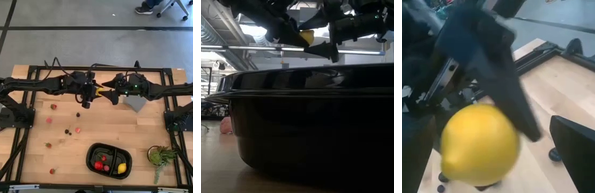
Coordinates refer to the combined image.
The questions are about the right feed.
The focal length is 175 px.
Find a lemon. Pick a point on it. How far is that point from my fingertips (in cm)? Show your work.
Where the fingertips would meet: pixel (497, 126), depth: about 10.9 cm
Lemon: pixel (480, 141), depth: about 8.2 cm
Ahead = object depth - fingertip depth = 8.2 - 10.9 = -2.7 cm
Right of the fingertips: about -1.1 cm
Down from the fingertips: about 0.3 cm
Straight-line distance = sqrt(ahead^2 + right^2 + down^2) = sqrt((-2.7)^2 + (-1.1)^2 + 0.3^2) = 2.9 cm
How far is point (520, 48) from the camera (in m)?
0.744
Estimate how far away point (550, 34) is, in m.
2.857
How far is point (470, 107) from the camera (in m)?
0.093
